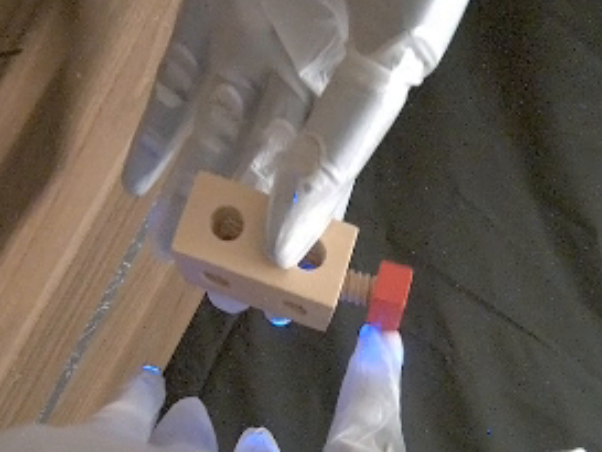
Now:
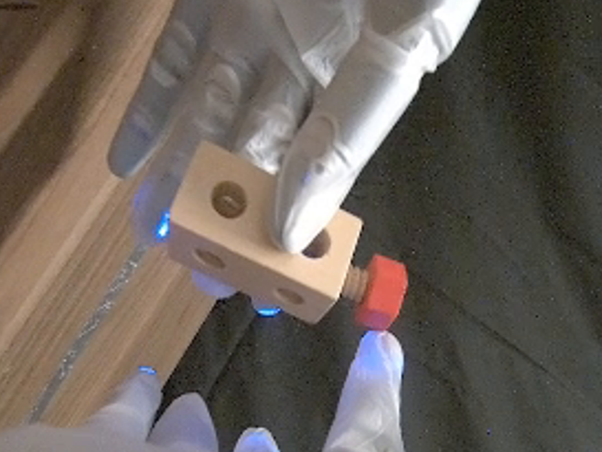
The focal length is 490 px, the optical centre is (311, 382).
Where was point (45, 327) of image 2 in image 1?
[49, 335]
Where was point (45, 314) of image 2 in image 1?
[48, 323]
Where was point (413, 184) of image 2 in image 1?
[398, 156]
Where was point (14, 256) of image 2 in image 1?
[17, 277]
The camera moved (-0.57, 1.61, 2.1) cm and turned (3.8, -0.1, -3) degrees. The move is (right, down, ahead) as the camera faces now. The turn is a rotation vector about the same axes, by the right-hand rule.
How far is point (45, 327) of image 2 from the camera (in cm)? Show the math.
Same point in image 1: (49, 335)
Lens distortion: small
With the camera's turn undone = (49, 335) rotated by (-3.8, 0.1, 3) degrees = (53, 354)
Parallax in y = 354 - 327 = 27 px
Pixels from centre = 354 - 382 = -28 px
Depth = (focal length * move down - pixels from centre * move ahead) / parallax = (490 * 1.61 - (-28) * 2.1) / 27 = (788.9 - (-58.8)) / 27 = 847.7 / 27 = 31.4 cm
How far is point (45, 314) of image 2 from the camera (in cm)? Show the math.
Same point in image 1: (48, 323)
Lens distortion: small
With the camera's turn undone = (48, 323) rotated by (-3.8, 0.1, 3) degrees = (53, 342)
Parallax in y = 342 - 314 = 28 px
Pixels from centre = 342 - 382 = -40 px
Depth = (focal length * move down - pixels from centre * move ahead) / parallax = (490 * 1.61 - (-40) * 2.1) / 28 = (788.9 - (-84)) / 28 = 872.9 / 28 = 31.2 cm
